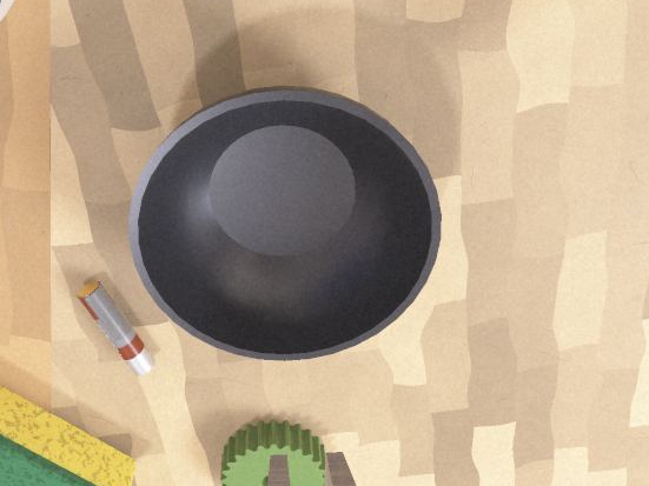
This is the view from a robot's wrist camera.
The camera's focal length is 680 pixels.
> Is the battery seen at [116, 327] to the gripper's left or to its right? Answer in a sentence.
To center on the battery seen at [116, 327], the arm must translate left.
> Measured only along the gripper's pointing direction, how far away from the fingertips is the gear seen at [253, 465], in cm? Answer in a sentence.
Looking down the gripper's axis, the fingertips are behind the gear seen at [253, 465] by 11.6 cm.
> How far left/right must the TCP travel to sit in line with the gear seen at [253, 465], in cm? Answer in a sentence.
Measured sideways from the fingers, the position of the gear seen at [253, 465] is 0.7 cm to the left.
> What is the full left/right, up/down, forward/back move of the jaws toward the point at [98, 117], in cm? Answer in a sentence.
Relative to the gripper's fingertips, the point at [98, 117] is positioned 6.2 cm to the left, 3.2 cm up and 12.9 cm forward.
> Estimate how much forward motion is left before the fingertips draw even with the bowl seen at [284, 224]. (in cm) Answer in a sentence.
Along where the gripper points, the separation between its tips and the bowl seen at [284, 224] is 12.3 cm.
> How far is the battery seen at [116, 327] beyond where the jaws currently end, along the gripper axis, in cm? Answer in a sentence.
Along where the gripper points, the separation between its tips and the battery seen at [116, 327] is 12.2 cm.
